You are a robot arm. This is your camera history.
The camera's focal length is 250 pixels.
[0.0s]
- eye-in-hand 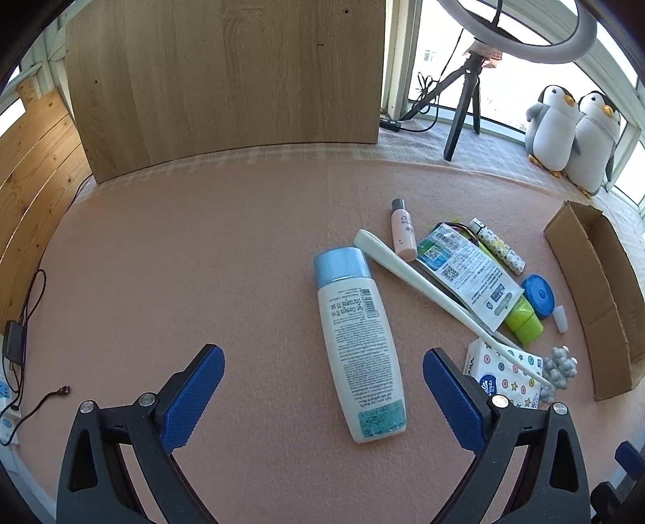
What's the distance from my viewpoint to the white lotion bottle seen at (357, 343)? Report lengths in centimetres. 17.0 centimeters
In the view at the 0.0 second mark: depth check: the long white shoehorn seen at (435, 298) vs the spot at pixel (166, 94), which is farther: the spot at pixel (166, 94)
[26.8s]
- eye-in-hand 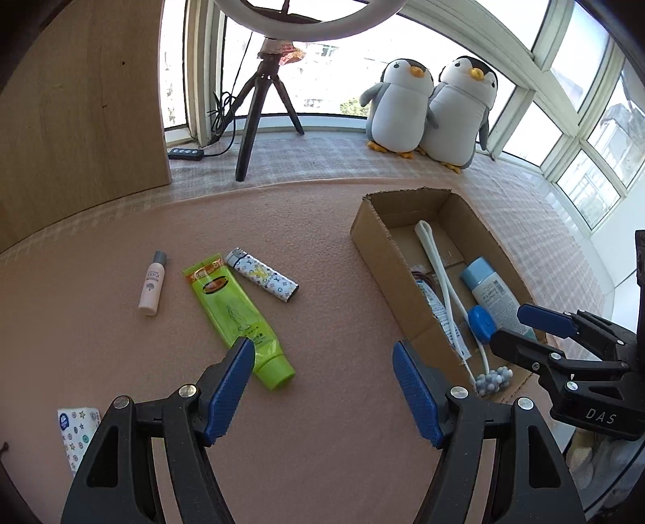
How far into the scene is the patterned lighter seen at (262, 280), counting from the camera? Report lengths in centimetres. 26.2 centimeters
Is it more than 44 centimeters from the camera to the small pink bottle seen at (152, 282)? nope
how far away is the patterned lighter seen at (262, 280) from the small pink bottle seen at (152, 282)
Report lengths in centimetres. 12.6 centimeters
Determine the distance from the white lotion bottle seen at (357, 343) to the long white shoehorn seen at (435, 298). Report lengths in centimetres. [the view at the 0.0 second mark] 8.5 centimeters
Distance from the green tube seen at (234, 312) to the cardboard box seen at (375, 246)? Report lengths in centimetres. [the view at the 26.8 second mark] 16.9 centimeters
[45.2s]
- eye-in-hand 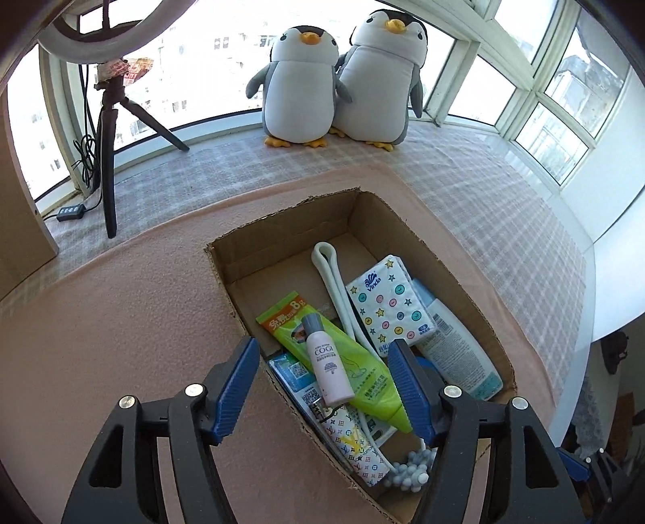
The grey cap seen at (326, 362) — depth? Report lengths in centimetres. 18.0 centimeters
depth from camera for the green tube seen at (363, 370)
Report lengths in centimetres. 19.1 centimeters
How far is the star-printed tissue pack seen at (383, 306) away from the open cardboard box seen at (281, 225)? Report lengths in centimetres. 12.1 centimeters
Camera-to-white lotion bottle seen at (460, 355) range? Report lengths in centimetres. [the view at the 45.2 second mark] 20.4 centimeters
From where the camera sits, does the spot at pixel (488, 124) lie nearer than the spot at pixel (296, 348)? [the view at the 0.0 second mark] nope
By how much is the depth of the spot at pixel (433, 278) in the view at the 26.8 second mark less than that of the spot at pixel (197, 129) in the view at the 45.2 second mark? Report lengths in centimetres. 5.0 centimeters
